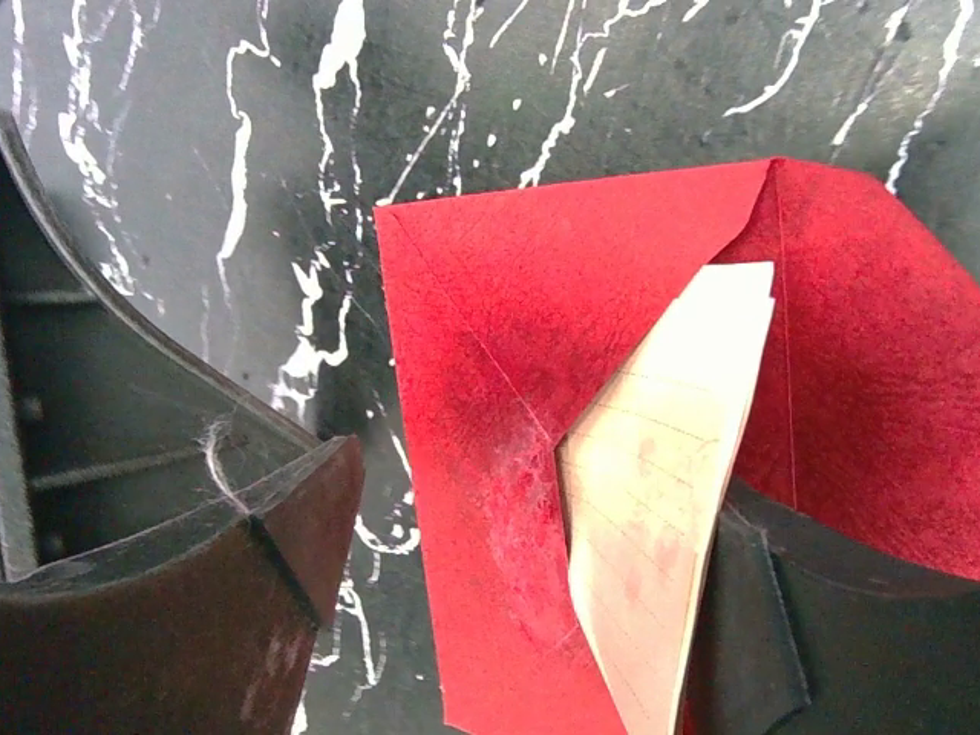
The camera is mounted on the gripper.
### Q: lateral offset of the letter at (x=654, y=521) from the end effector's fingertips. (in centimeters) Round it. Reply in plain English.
The TCP must translate sideways to align with the letter at (x=654, y=521), by 3 centimetres right.

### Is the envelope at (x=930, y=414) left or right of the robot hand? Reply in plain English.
Compared with the jaws, the envelope at (x=930, y=414) is off to the right.

